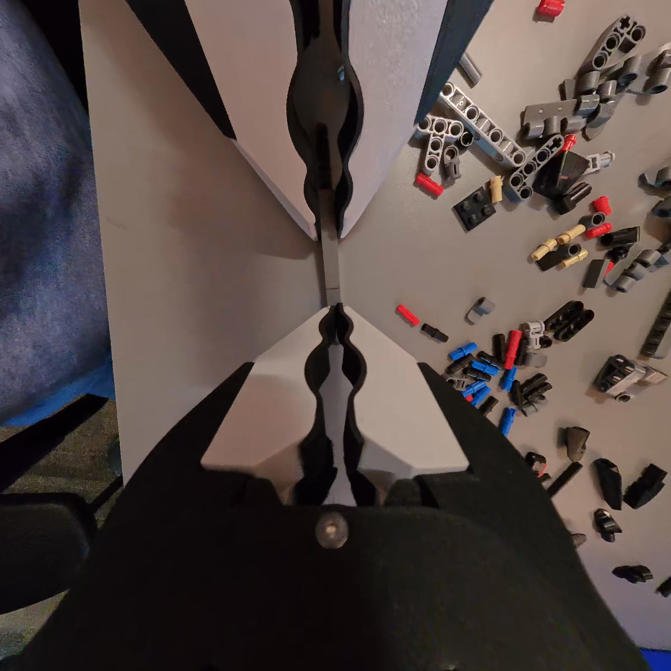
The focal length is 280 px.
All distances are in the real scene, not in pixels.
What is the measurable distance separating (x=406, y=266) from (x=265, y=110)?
0.101 meters

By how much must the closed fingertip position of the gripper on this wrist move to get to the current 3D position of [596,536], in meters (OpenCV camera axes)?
(0.189, 0.161, 0.052)

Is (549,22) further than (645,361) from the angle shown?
No

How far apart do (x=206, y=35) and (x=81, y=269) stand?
0.172 m

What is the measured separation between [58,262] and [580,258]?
0.300m

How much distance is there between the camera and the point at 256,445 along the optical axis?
0.223 ft

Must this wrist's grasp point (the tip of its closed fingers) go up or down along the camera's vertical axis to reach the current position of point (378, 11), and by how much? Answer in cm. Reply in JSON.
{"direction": "up", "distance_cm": 6.6}

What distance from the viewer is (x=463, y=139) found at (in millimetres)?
143

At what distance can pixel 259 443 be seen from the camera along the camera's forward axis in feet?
0.224

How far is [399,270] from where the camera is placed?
6.33 inches

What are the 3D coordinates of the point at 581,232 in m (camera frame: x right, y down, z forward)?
(0.133, -0.056, 0.152)

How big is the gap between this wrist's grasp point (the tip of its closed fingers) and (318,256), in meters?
0.032

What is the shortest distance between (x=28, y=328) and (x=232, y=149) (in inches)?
6.27

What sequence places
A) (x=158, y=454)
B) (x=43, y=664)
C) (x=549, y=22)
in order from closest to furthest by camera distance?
(x=43, y=664) → (x=158, y=454) → (x=549, y=22)

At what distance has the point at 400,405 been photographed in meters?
0.079

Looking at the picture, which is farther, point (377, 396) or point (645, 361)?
point (645, 361)

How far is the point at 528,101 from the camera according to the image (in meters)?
0.141

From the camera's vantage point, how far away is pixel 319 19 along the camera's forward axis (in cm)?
13.2

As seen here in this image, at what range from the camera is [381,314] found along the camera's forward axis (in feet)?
0.547

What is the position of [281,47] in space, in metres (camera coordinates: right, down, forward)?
(-0.014, -0.076, 0.074)

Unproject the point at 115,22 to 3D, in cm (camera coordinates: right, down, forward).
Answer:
(-10.4, -14.8, 13.3)

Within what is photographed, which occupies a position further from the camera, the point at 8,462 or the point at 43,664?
the point at 8,462

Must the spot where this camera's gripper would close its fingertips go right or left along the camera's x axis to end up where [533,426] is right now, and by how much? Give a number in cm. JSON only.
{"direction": "right", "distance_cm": 12.8}

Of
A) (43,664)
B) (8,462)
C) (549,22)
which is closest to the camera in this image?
(43,664)

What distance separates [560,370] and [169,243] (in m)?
0.244

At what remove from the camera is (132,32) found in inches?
5.27

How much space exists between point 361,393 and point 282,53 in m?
0.095
